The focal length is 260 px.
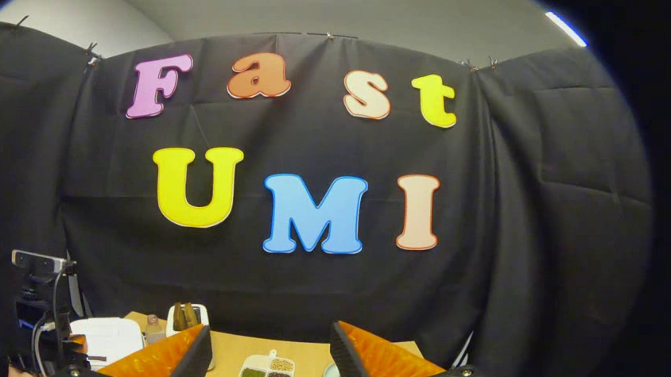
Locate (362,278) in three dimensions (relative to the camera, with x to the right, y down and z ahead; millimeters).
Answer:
(114, 371, 892)

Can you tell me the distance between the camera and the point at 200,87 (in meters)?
0.780

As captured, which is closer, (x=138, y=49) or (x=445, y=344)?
(x=138, y=49)

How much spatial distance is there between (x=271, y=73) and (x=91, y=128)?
0.774m

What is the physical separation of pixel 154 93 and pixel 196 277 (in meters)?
0.819

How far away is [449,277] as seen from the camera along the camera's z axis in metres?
0.937

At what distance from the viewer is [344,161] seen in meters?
0.893

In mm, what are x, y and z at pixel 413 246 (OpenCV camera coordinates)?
(307, 236, 925)

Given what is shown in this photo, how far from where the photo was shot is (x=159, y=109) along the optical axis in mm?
729

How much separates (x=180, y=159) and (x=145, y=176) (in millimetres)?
154

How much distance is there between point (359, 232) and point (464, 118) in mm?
742

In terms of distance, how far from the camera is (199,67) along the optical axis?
778 millimetres

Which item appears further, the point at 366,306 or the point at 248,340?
the point at 366,306

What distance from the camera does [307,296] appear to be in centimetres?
85.6

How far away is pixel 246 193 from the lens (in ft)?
2.693

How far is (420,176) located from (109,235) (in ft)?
4.031

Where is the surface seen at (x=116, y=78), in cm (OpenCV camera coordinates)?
(-84.2, -58.0, 68.0)

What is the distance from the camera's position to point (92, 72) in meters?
0.639

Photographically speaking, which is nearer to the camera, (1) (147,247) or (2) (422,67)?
(1) (147,247)

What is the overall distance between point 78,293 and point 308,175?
114.1 cm

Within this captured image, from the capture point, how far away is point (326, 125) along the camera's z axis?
88.4 cm
